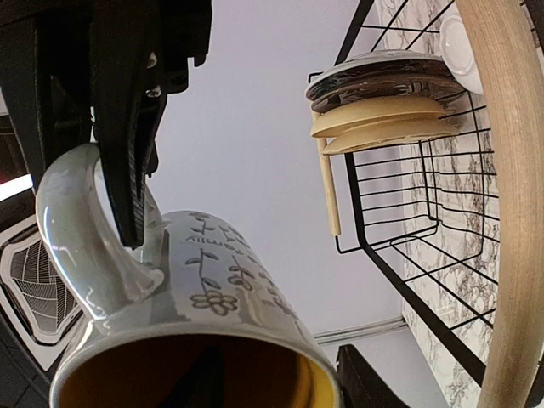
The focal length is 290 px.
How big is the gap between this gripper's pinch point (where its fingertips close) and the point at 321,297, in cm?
72.9

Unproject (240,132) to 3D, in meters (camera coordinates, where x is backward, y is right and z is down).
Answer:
(-0.640, -0.083, -0.178)

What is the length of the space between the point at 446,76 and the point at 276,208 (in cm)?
50.3

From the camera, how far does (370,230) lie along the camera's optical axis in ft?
2.321

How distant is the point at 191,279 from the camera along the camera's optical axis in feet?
0.253

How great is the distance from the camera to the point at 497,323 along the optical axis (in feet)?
0.218

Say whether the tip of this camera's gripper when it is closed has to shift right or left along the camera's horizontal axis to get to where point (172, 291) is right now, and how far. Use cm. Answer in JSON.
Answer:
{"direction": "left", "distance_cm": 2.8}

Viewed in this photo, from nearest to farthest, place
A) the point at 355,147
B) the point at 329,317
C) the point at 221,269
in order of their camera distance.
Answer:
the point at 221,269 < the point at 355,147 < the point at 329,317

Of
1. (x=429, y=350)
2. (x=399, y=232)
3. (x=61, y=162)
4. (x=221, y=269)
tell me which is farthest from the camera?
(x=399, y=232)

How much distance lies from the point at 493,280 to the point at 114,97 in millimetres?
442

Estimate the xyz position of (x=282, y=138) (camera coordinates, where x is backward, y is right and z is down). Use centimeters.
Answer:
(-64.3, 1.3, -16.4)

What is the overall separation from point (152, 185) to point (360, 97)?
56.6 centimetres

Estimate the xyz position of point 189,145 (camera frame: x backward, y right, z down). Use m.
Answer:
(-0.651, -0.209, -0.153)

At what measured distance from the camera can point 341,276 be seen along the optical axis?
761mm

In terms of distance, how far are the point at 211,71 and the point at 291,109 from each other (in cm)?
20.6

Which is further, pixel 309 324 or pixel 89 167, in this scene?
pixel 309 324

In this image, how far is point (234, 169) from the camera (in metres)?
0.669

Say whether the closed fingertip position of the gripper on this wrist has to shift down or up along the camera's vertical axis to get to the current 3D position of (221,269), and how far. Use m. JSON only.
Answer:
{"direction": "up", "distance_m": 0.035}

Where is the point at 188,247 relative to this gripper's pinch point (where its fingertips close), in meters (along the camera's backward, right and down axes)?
(-0.007, -0.033, -0.039)

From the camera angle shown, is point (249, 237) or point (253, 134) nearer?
point (253, 134)

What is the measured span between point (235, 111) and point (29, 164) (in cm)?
59.8

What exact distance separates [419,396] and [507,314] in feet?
2.339

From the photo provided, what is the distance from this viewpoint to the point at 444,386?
468mm

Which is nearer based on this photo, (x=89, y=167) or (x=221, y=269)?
(x=89, y=167)

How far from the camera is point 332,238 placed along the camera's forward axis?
2.372 feet

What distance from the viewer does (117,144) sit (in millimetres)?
71

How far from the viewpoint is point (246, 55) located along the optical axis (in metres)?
0.580
